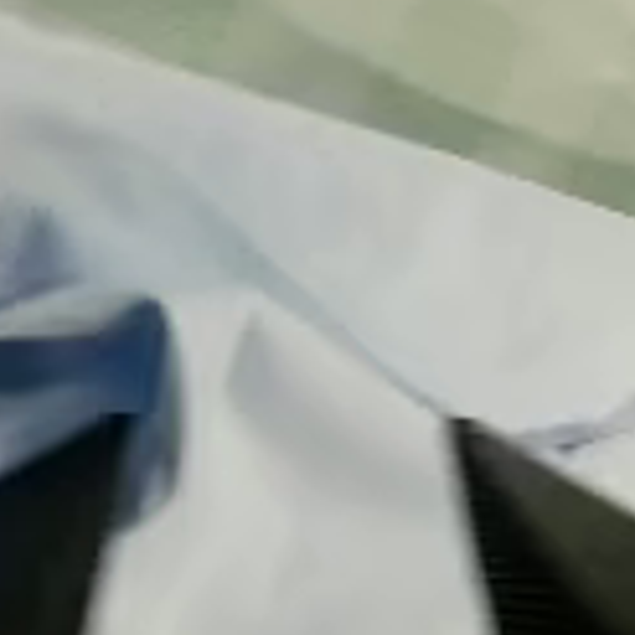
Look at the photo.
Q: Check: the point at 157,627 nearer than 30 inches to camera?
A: Yep.
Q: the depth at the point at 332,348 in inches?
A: Roughly 10.6 inches.
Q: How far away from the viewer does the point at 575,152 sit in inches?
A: Roughly 11.9 inches.
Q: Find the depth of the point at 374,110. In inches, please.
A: Roughly 9.9 inches.
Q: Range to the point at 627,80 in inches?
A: Roughly 12.1 inches.
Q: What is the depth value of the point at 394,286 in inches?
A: Roughly 10.9 inches.
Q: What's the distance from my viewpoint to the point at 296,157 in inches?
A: Roughly 9.6 inches.
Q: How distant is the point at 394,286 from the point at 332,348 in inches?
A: Roughly 0.8 inches.
